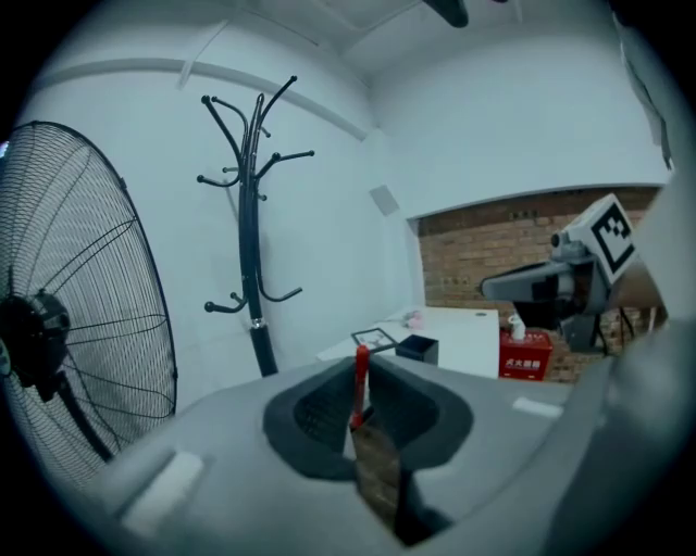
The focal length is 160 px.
Could you estimate how far the spot at (x=266, y=292) is from the camera? I need it in m. Tell me briefly.
=> The spot at (x=266, y=292) is at a depth of 0.580 m.
Report the depth value at the spot at (x=397, y=269). I need it in m. Tell me briefly.
=> The spot at (x=397, y=269) sits 1.147 m from the camera.
If I drew a straight line from the spot at (x=266, y=292) to the spot at (x=418, y=245), how long would it be? I need it in m. Answer in a sentence.
=> The 3D distance between the spot at (x=266, y=292) and the spot at (x=418, y=245) comes to 1.094 m.
Which is farther away in this picture, the spot at (x=493, y=287) or the spot at (x=369, y=248)? Answer in a sentence.
=> Between the spot at (x=493, y=287) and the spot at (x=369, y=248), the more distant from the lens is the spot at (x=369, y=248).
What's the range from the camera to the spot at (x=475, y=323)? I need it in m. Answer in a sentence.
=> The spot at (x=475, y=323) lies at roughly 0.661 m from the camera.
the depth at the spot at (x=494, y=205)? I need it in m. Answer in a sentence.
=> By my estimate, the spot at (x=494, y=205) is 0.822 m from the camera.
How far is the spot at (x=418, y=245) from me, looking through this camera? I need it in m. Tell me briefly.
=> The spot at (x=418, y=245) sits 1.222 m from the camera.
